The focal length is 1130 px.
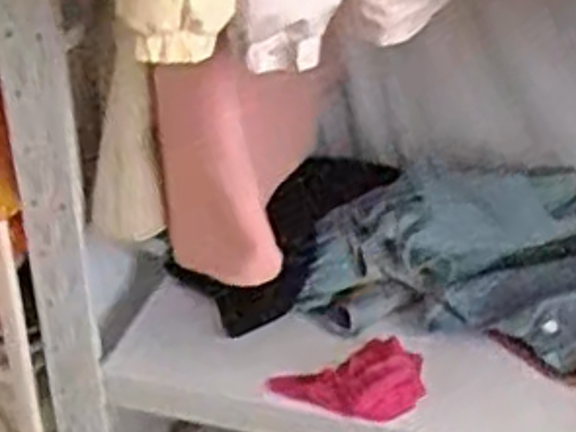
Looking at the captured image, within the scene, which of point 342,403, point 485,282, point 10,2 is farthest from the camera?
point 485,282

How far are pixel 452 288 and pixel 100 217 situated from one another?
1.592 feet

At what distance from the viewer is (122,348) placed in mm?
1488

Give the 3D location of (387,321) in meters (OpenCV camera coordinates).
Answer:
(0.134, 0.142, 1.514)

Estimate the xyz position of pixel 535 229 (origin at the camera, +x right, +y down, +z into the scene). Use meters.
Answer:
(0.360, 0.020, 1.634)

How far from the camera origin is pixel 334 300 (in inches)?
59.04

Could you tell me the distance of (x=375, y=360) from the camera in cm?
146.5

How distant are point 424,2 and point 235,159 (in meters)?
0.306

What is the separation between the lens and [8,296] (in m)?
1.396

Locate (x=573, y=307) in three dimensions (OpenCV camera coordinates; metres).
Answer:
(0.364, 0.117, 1.434)

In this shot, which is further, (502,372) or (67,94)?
(502,372)

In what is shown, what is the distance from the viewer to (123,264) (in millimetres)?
1443

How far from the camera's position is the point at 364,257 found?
5.035 ft

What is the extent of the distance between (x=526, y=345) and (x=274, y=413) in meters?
0.335

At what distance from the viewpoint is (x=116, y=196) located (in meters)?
1.413

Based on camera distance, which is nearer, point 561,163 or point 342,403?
point 342,403

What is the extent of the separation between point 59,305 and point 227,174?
10.38 inches

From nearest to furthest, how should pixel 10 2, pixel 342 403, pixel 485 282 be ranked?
pixel 10 2
pixel 342 403
pixel 485 282

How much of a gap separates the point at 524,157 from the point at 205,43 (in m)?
0.776

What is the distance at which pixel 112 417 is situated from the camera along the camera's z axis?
1.487m

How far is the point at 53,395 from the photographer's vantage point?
147.8 cm

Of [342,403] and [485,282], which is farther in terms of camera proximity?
[485,282]

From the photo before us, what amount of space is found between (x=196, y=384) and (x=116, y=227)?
0.227m
